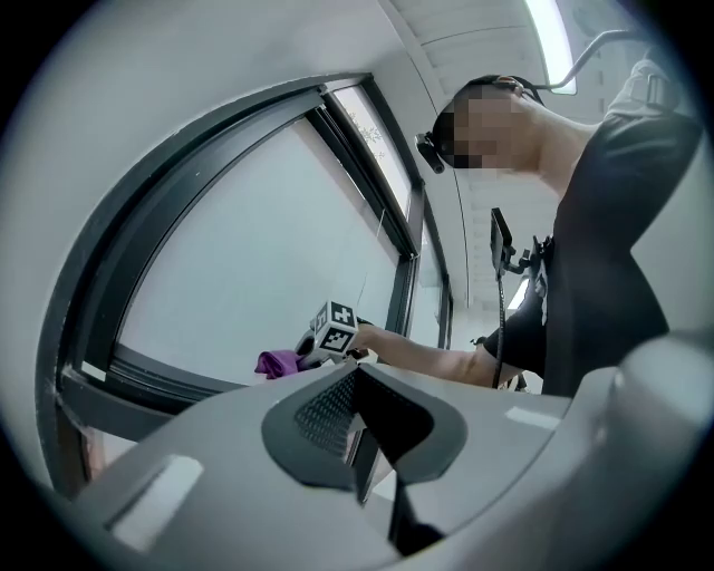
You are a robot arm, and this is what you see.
Input: Could you estimate how far the cloth at (276, 363) is from the camera?
Output: Somewhere near 32.3 cm.
Input: Point (253, 308): less than 24 cm from camera? True or false?
Output: false
Input: which one closer to camera, point (250, 228) or point (306, 192)?
Output: Looks like point (250, 228).
Input: Give the range difference of point (373, 158) relative to point (280, 196).
Output: The gap is 14.7 cm.
Input: Quick one: depth of point (480, 254)?
Output: Roughly 191.8 cm from the viewpoint.
Input: What's the z-distance of point (286, 258) from the camera?
Output: The camera is 38.6 cm from point (286, 258).
Input: Compute the norm of the vector from the cloth at (276, 363) to point (280, 196).
Output: The distance is about 38.9 cm.
